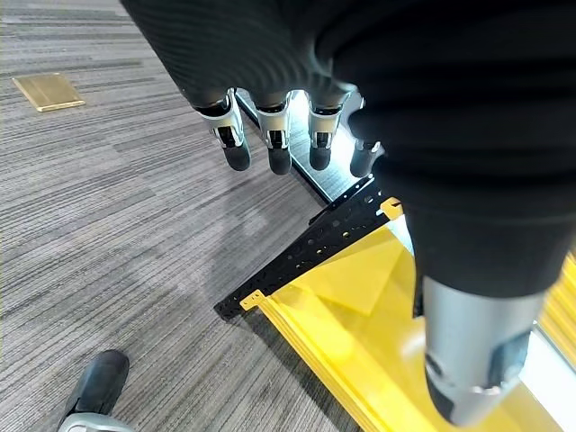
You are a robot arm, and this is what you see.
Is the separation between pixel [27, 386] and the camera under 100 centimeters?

yes

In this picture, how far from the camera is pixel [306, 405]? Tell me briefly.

The camera is separated from pixel [306, 405] by 66.0 centimeters.

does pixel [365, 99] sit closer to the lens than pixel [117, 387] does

yes

